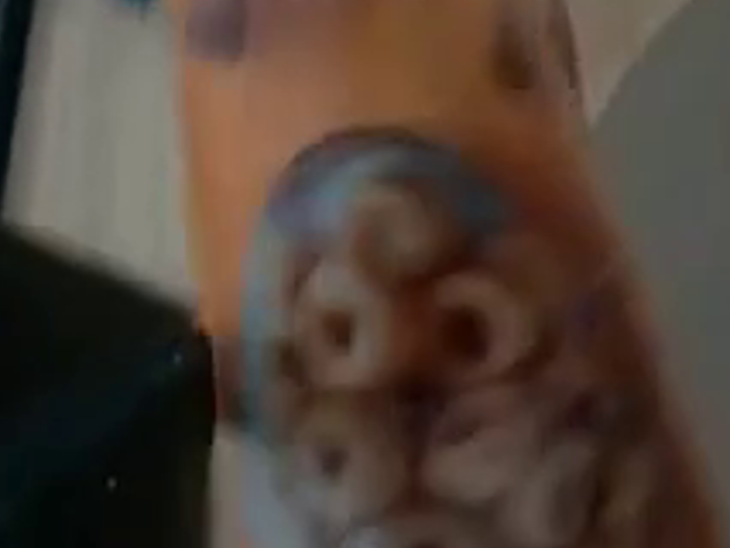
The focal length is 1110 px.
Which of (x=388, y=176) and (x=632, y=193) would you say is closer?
(x=388, y=176)

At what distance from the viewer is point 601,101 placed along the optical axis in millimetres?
424

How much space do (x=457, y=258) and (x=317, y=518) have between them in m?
0.027

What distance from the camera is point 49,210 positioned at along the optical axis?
562 millimetres

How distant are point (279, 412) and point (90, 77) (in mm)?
514

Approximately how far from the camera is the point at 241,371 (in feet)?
0.352

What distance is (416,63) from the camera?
0.341 ft

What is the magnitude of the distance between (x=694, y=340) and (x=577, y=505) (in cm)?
28.4

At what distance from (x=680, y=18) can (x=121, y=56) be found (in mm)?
297

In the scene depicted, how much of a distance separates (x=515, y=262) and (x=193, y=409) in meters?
0.032

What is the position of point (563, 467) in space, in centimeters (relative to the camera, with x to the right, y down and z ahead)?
(1.8, 1.7, 9.9)

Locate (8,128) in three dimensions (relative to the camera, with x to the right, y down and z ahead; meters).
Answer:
(-0.185, -0.077, 0.597)

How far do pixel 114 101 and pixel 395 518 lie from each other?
0.500 metres

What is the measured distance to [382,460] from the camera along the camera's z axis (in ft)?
0.330

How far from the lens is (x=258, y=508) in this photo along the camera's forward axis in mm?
107

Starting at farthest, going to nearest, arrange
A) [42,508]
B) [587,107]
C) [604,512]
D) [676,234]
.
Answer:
[587,107] > [676,234] > [604,512] > [42,508]

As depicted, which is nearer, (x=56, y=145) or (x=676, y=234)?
(x=676, y=234)

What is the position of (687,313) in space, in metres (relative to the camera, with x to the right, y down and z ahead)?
(0.110, 0.013, 0.372)

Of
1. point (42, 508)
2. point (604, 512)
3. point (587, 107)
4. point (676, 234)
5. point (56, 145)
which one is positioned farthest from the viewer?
point (56, 145)

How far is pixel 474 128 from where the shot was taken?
0.103 m

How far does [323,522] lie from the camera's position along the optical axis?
103 millimetres

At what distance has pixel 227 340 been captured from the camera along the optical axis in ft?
0.356

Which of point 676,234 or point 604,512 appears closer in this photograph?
point 604,512
